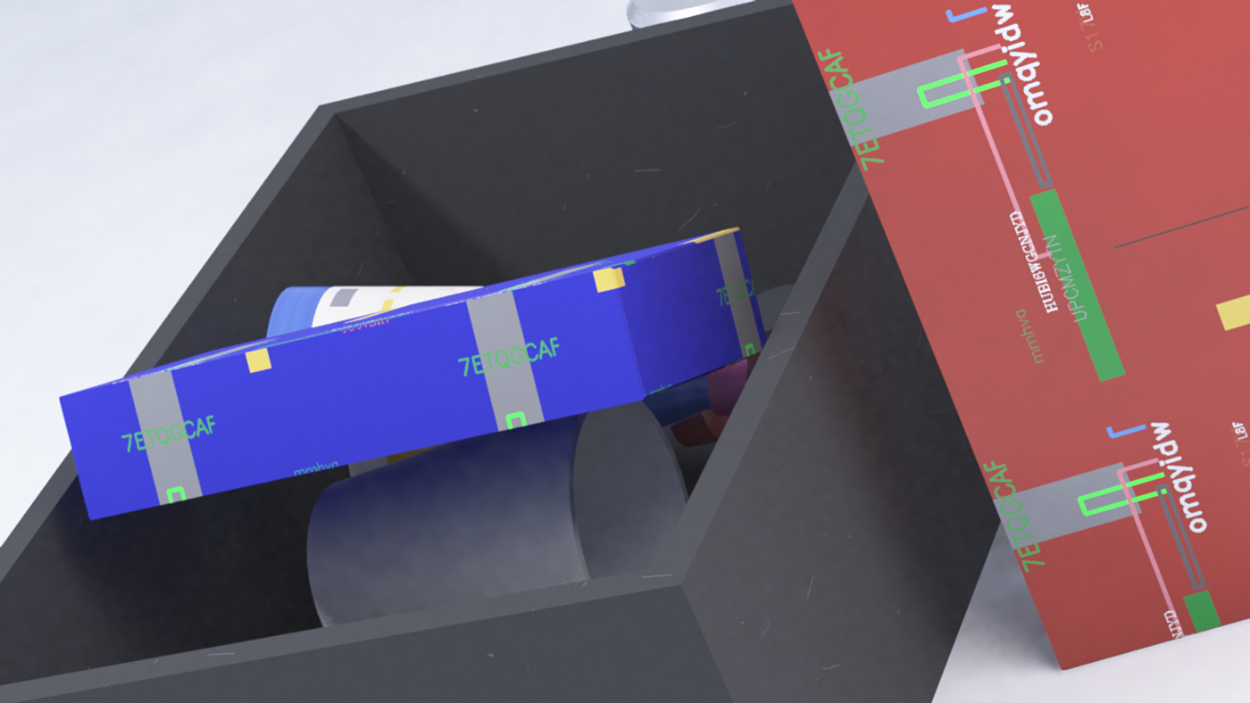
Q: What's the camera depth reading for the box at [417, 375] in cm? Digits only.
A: 124
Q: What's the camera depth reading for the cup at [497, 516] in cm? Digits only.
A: 130
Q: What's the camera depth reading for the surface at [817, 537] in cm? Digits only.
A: 120
